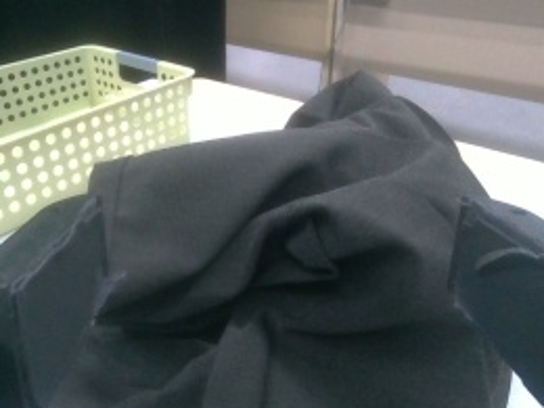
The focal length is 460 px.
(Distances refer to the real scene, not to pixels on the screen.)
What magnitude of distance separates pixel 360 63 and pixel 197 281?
1683 millimetres

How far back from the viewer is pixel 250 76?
218.6 centimetres

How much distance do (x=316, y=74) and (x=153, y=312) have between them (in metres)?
1.81

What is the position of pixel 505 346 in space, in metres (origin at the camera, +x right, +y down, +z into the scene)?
(0.042, 0.026, 0.087)

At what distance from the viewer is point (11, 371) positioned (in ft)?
0.21

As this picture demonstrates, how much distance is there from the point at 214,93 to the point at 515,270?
67.3 cm

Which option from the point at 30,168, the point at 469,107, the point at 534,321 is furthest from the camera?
the point at 469,107

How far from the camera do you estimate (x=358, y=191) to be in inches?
7.43

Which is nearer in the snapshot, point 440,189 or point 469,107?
point 440,189

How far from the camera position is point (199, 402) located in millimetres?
188

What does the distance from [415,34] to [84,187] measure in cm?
144.6

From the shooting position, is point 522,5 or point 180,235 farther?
point 522,5

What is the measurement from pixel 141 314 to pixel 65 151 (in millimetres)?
240

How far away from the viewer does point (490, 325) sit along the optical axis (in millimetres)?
91

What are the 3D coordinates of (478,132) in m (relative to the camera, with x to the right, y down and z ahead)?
(0.916, -0.320, 2.096)

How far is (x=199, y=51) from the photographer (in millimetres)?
1382

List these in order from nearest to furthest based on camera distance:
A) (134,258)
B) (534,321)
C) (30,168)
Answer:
(534,321) → (134,258) → (30,168)

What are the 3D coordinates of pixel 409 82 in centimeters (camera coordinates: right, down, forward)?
(56.3, -50.4, 191.4)

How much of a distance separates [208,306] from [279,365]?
0.130 feet

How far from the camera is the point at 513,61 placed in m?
1.46

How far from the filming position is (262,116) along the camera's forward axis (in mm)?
593

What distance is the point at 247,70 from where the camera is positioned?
216.2cm

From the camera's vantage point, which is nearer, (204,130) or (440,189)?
(440,189)
